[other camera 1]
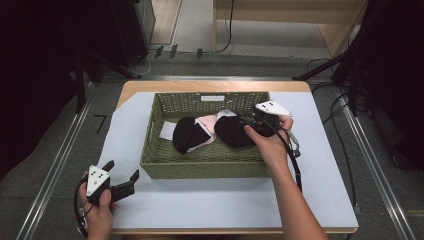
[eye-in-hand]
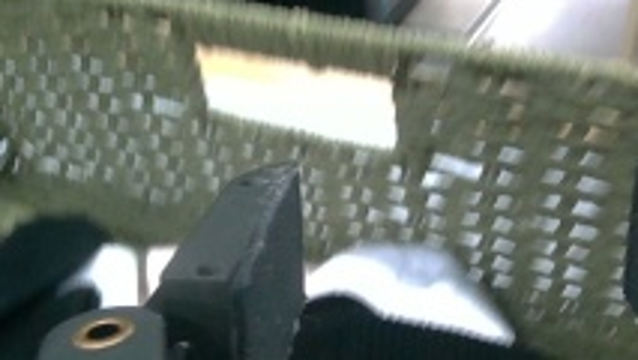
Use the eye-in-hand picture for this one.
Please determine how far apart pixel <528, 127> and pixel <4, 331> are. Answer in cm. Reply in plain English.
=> Straight line: 18.4 cm.
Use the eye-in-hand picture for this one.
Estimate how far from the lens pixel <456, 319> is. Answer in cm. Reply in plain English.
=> Somewhere near 22.5 cm.
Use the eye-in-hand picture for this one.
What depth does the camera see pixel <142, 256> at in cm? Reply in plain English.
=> The depth is 26.8 cm.
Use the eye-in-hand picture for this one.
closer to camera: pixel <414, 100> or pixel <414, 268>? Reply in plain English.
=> I'd say pixel <414, 100>.
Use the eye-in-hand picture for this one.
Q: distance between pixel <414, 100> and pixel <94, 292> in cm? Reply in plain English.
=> Best guess: 13.2 cm.
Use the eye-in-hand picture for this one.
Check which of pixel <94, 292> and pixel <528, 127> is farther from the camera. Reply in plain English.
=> Pixel <94, 292> is more distant.
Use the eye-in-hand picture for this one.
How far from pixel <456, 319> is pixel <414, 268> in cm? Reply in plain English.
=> They're about 2.9 cm apart.
